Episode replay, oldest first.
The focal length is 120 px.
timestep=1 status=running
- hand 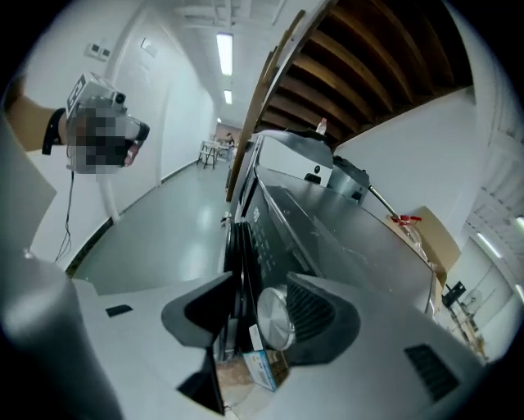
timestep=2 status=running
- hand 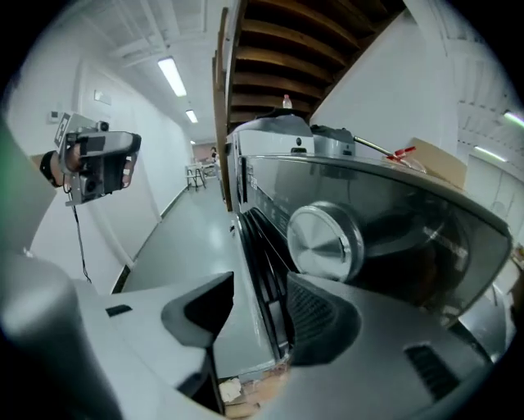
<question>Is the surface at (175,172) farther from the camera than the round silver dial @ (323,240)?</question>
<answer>yep</answer>
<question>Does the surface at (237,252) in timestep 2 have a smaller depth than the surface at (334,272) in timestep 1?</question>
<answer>nope</answer>
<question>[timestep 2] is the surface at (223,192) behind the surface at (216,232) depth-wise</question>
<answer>yep</answer>
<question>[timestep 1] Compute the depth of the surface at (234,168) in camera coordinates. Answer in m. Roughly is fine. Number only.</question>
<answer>1.70</answer>
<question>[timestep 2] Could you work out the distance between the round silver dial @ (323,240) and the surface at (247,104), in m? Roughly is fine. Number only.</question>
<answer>1.69</answer>
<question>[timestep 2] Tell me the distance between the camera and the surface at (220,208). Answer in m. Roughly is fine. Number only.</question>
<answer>2.05</answer>
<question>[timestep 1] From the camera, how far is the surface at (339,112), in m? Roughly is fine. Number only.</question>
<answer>1.07</answer>
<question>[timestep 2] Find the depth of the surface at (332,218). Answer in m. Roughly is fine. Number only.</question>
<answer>0.07</answer>
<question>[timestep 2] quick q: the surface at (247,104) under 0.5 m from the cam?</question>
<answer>nope</answer>
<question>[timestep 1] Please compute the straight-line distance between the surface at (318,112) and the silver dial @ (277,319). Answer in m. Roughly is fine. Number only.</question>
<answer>1.83</answer>
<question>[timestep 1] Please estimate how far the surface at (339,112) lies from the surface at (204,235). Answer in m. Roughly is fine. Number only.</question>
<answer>2.02</answer>
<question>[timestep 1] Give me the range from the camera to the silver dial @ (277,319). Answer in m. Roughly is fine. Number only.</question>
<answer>0.09</answer>
